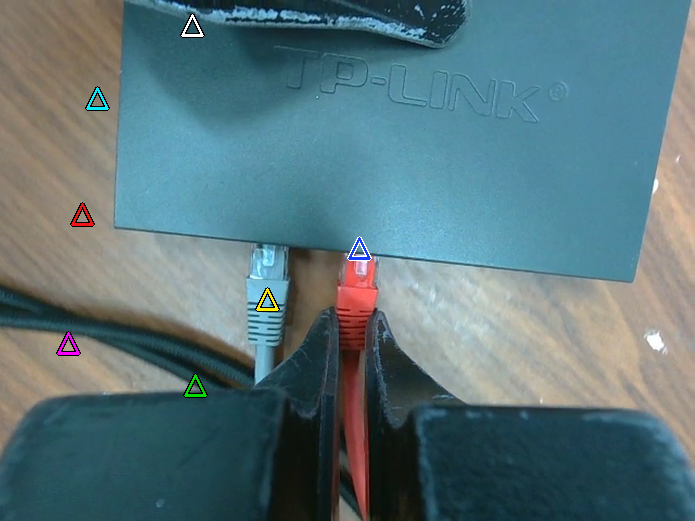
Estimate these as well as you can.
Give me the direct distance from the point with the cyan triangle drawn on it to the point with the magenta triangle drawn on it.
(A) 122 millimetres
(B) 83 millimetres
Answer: B
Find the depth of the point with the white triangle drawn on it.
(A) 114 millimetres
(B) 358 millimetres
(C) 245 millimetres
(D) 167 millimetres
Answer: A
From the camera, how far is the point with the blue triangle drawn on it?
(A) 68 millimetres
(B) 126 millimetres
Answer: B
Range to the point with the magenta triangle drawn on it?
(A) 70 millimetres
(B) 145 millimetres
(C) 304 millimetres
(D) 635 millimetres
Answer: B
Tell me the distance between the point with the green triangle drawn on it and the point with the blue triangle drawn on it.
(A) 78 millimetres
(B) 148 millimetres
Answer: A
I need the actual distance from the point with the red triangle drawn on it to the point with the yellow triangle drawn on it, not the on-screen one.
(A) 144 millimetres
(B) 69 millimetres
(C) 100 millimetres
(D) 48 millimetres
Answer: B
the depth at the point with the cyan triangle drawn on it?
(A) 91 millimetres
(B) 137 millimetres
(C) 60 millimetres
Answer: B
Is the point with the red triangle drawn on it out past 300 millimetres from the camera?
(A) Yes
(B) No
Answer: B
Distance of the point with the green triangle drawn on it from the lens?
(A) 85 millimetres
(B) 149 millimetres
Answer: B
